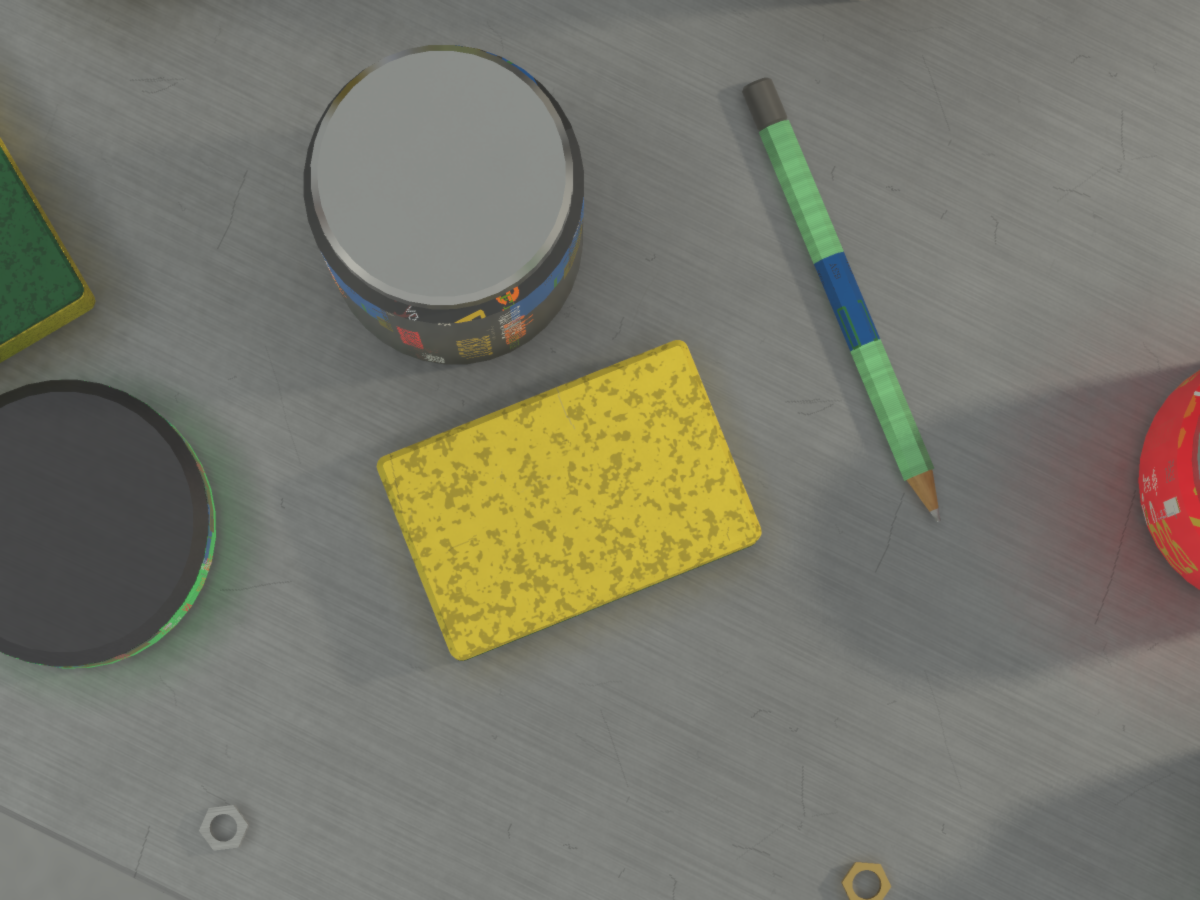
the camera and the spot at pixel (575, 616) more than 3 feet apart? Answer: Yes
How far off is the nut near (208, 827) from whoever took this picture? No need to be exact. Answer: Around 4 feet
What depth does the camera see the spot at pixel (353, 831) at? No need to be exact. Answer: Around 4 feet
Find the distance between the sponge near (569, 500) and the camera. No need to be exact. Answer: Around 4 feet
